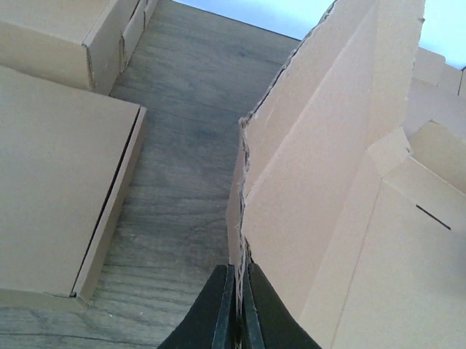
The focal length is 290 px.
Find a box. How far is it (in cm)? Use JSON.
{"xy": [71, 141], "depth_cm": 24.4}
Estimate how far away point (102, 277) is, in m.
0.254
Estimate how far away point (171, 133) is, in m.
0.355
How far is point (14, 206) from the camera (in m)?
0.205
